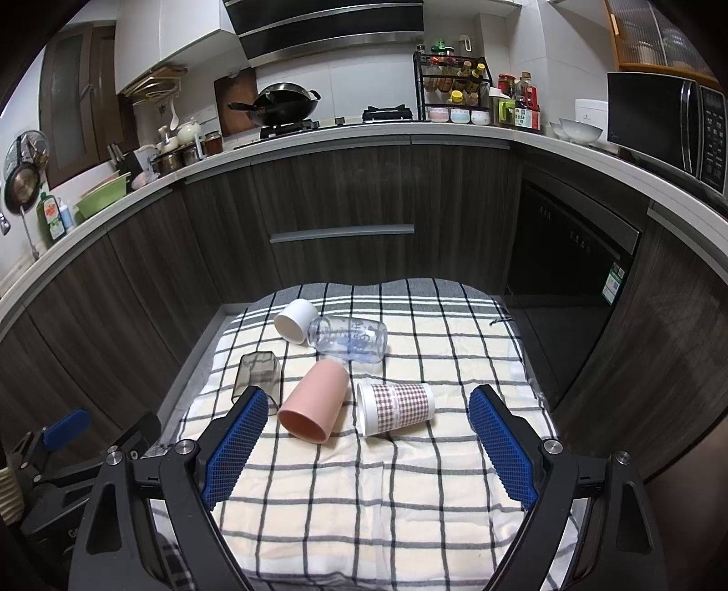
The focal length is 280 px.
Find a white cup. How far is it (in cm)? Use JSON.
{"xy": [296, 320], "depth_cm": 46.9}
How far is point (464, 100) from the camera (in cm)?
92.5
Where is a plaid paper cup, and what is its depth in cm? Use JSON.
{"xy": [396, 407], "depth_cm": 32.6}
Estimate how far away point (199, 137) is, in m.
1.11
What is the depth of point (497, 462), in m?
0.08
